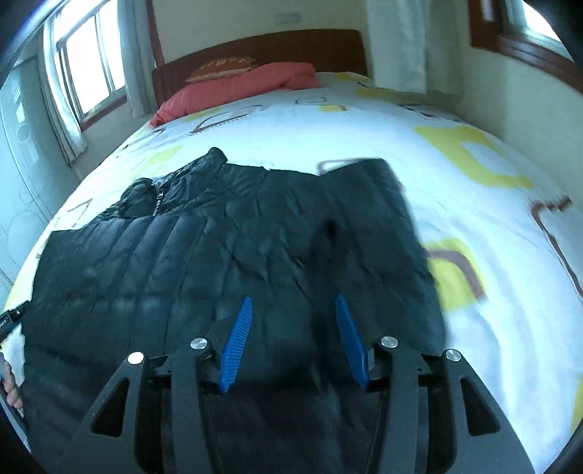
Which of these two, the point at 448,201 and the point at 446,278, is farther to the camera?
the point at 448,201

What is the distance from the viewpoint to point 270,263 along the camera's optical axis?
0.162 metres

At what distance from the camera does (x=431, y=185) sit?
250 millimetres

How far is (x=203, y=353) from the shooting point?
0.066m

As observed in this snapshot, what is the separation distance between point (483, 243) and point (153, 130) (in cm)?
122.2

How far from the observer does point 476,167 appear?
0.274 metres

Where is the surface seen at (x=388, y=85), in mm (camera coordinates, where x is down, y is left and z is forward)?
(-428, -254, 449)

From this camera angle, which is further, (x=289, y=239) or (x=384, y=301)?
(x=289, y=239)

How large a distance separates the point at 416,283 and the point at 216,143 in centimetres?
46.6

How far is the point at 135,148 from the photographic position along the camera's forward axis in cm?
65.2

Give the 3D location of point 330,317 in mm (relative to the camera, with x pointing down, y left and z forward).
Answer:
(44, -22, 130)

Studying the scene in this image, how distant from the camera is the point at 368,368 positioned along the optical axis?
2.51 inches

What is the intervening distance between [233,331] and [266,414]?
5.8 centimetres

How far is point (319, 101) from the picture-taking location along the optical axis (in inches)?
23.38

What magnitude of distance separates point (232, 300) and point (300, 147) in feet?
0.969

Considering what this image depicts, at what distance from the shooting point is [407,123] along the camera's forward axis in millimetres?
414

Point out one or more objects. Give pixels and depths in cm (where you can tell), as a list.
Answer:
- brown cushion [222, 68]: 83.4 cm
- jacket [204, 248]: 17.7 cm
- red pillow [237, 88]: 82.3 cm
- wooden headboard [277, 47]

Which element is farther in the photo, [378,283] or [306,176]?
[306,176]
